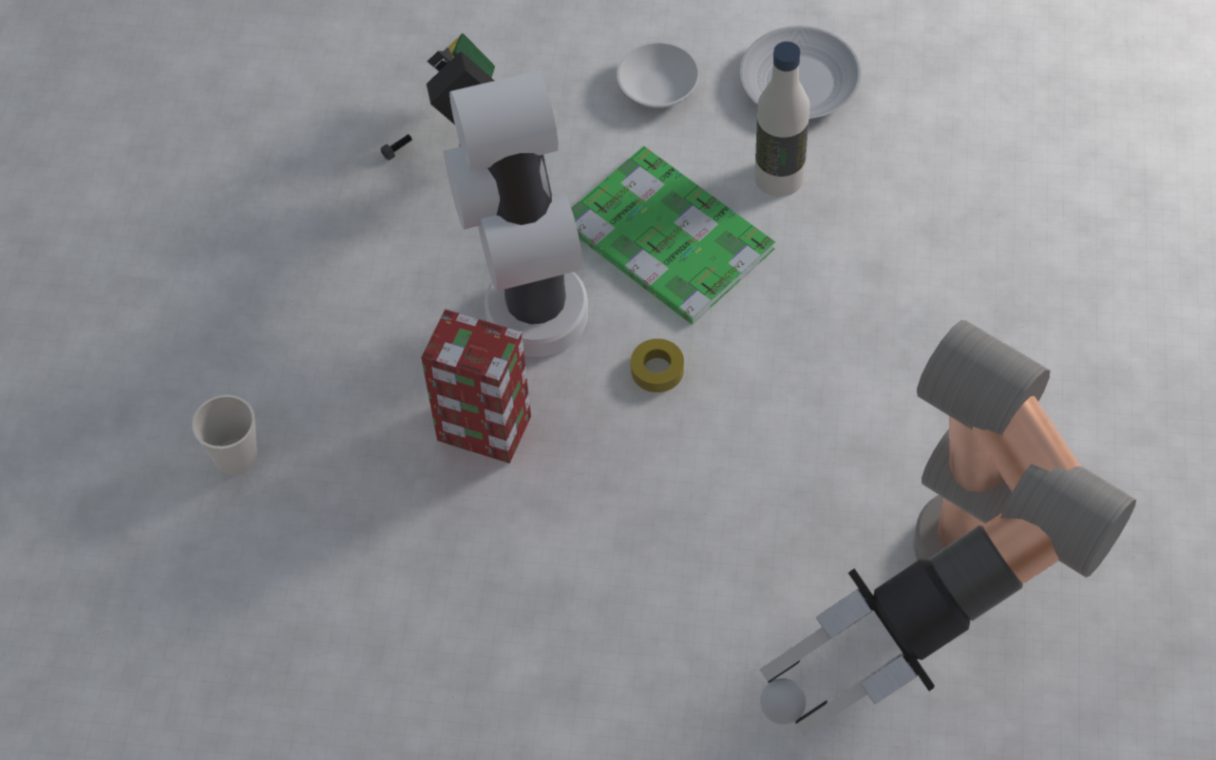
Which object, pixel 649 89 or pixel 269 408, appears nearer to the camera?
pixel 269 408

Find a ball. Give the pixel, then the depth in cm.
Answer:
(783, 701), 199.4 cm

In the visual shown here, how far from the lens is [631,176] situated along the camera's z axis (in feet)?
8.566

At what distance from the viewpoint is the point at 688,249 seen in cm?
255.1

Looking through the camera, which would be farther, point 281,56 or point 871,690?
point 281,56

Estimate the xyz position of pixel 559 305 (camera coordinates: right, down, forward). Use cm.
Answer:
(-5.6, -8.5, 247.2)

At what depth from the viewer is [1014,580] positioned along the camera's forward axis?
195.1 centimetres

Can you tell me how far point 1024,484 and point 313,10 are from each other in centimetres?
126.4

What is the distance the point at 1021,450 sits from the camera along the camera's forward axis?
1950mm

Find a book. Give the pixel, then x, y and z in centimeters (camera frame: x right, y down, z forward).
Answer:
(669, 234), at (7.2, -17.2, 256.4)

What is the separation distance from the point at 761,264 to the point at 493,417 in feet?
1.345

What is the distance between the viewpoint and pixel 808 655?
2.289 m

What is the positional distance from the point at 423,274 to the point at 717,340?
35.9 cm

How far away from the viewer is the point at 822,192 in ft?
8.557

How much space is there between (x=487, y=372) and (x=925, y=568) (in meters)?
0.548

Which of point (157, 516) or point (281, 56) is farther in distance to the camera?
point (281, 56)

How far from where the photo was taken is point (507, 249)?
7.712 ft

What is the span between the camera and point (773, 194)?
8.544 ft

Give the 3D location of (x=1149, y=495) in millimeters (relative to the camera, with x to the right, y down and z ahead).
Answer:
(593, 127, 2377)
